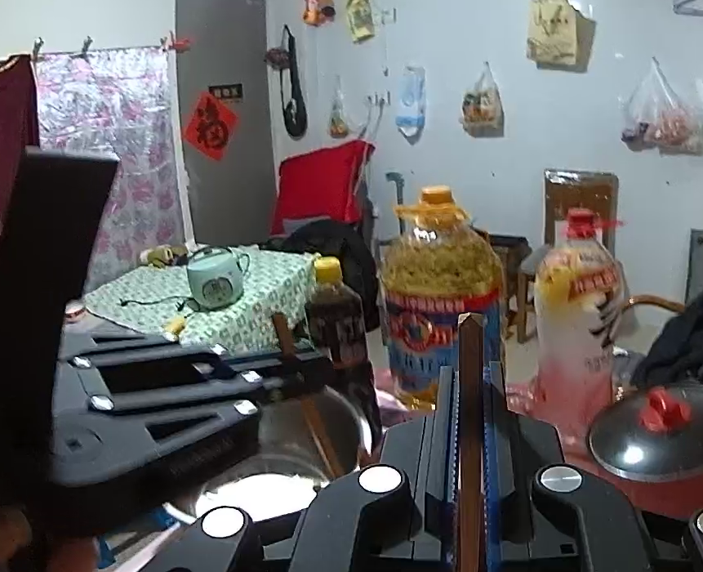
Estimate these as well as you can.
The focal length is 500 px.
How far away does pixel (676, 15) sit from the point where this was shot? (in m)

1.731

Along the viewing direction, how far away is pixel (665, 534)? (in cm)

6.5

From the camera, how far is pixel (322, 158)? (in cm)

305.0

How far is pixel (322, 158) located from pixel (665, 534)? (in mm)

3105

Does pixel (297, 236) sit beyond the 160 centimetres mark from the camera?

Yes.

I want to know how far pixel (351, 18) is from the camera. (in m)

2.813

